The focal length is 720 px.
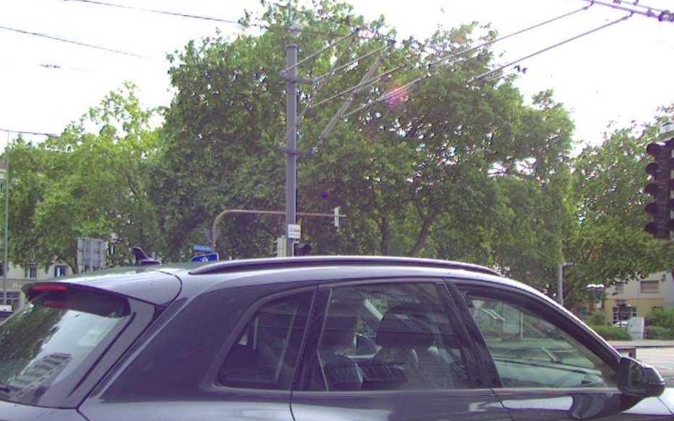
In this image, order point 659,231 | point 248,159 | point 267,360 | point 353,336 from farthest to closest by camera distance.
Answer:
point 248,159, point 659,231, point 353,336, point 267,360

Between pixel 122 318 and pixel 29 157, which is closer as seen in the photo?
pixel 122 318

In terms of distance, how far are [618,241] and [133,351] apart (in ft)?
264

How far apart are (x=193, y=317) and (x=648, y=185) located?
10.2 meters

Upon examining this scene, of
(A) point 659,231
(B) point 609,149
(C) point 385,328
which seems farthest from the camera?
(B) point 609,149

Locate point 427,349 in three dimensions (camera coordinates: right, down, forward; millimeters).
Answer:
(360, 542, 2940)

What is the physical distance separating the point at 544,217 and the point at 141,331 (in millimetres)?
46042

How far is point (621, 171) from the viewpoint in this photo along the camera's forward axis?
255 feet

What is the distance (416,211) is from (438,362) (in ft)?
152

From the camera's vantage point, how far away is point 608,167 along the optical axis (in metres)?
78.4

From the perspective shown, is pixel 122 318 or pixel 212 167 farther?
pixel 212 167

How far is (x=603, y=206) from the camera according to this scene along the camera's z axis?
265 ft

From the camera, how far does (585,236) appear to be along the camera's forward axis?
80108 millimetres

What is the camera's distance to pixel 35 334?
285cm

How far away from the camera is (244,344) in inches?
97.6

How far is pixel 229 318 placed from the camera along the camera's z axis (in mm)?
2262

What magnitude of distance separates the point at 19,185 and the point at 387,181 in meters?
39.0

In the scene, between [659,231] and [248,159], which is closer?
[659,231]

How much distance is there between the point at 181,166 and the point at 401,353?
43.5 meters

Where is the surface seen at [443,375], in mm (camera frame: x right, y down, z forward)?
(411, 627, 2865)

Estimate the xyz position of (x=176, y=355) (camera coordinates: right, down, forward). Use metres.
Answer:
(-0.49, 0.42, 2.11)

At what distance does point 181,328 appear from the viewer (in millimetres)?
2131

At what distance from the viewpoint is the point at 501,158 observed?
1871 inches
